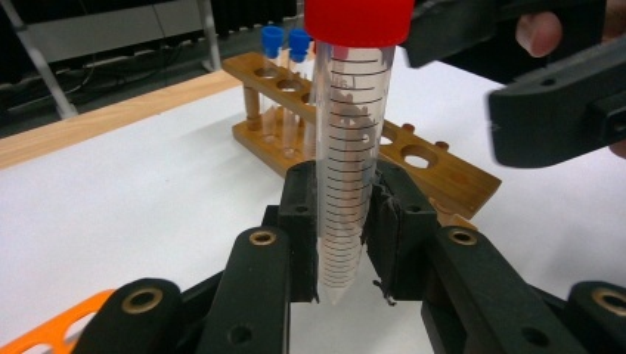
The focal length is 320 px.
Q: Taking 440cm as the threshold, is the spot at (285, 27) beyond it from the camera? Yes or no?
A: No
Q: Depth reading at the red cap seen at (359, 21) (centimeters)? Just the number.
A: 5
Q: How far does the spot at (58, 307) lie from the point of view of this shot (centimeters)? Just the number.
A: 20
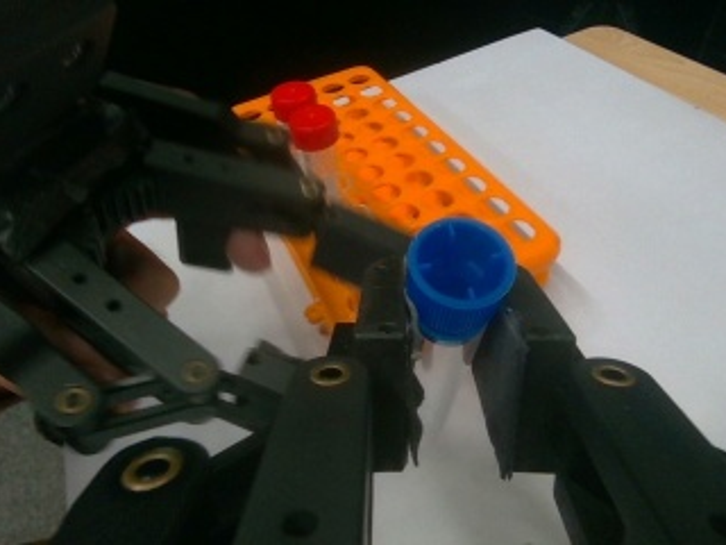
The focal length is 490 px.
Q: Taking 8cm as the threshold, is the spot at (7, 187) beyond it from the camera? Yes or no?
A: Yes
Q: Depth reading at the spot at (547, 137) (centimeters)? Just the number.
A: 39
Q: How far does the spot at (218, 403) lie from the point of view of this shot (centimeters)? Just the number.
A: 11
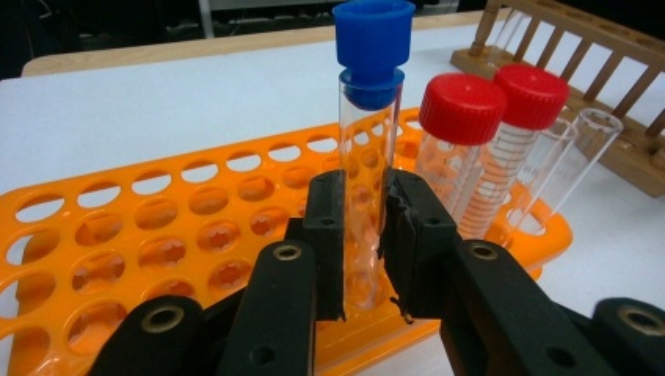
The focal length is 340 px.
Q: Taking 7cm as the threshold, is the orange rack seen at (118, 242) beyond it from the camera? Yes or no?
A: Yes
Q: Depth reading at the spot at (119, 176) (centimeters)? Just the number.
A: 16
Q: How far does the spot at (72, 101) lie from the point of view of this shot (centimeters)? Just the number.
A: 29
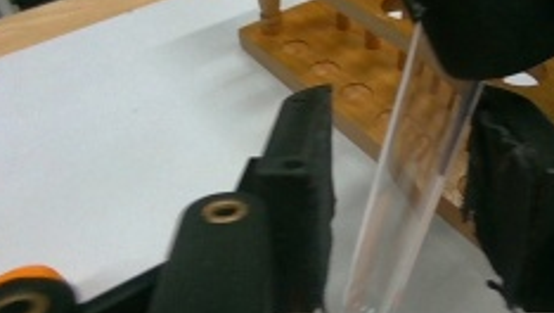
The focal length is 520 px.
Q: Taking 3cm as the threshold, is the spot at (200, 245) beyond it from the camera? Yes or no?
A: Yes
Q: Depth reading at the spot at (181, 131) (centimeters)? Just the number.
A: 30
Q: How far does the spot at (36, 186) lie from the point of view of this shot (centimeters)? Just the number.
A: 29
